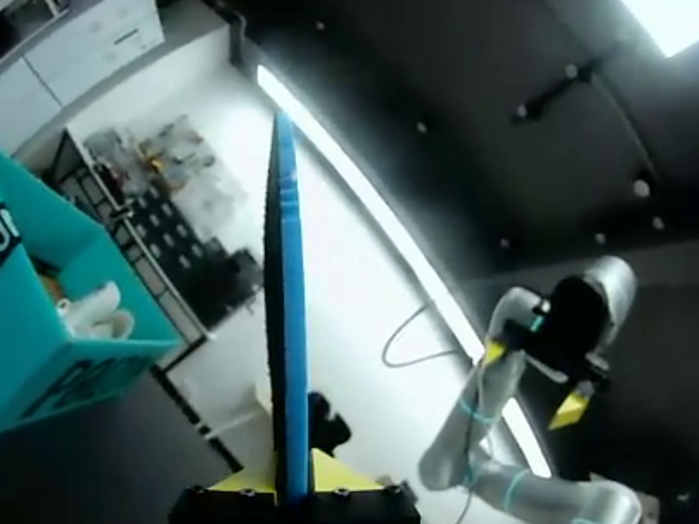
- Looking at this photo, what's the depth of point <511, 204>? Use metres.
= 2.92
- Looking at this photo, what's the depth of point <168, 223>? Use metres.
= 2.64
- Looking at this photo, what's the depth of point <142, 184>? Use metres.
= 2.86
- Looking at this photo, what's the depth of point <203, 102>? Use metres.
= 3.36
